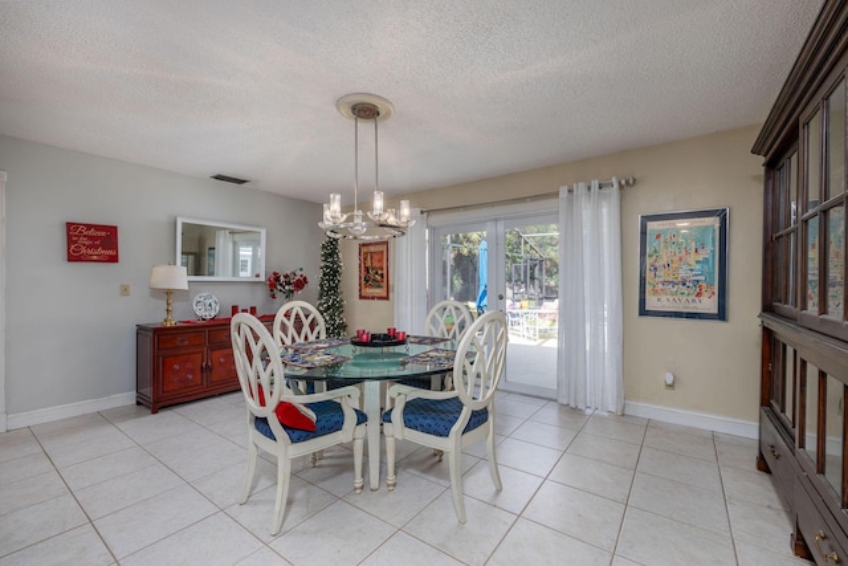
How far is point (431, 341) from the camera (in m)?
3.050
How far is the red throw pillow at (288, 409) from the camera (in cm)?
195.4
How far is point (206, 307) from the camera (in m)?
4.215
